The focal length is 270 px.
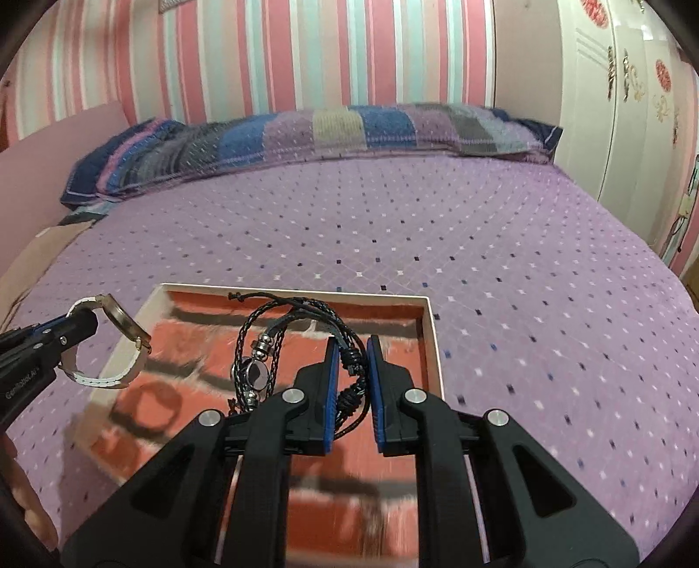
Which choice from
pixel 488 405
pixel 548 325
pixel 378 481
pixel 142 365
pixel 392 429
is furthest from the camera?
pixel 548 325

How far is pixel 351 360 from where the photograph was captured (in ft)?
0.37

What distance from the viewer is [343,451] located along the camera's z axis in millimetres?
180

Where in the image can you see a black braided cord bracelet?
(351, 359)

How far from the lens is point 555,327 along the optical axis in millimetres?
251

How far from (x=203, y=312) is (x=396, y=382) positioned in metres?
0.29

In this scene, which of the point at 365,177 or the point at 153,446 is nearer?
the point at 153,446

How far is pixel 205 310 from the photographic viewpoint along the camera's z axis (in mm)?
298

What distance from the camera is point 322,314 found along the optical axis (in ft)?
0.42

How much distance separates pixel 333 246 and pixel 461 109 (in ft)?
3.53

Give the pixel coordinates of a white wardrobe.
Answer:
[629,109]

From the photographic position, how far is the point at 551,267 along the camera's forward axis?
1.091 feet

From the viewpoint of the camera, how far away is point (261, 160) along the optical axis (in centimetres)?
76.5

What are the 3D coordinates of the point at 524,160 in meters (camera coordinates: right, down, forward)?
(0.669, -0.451, 0.801)

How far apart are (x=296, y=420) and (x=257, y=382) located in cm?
5.1

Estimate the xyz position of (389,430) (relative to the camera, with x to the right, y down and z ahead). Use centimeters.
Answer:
(1.1, 4.0, 6.3)

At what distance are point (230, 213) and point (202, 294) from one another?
11.26 inches

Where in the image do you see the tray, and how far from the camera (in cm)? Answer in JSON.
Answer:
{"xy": [430, 345], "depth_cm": 22.9}

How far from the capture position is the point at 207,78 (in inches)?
40.83
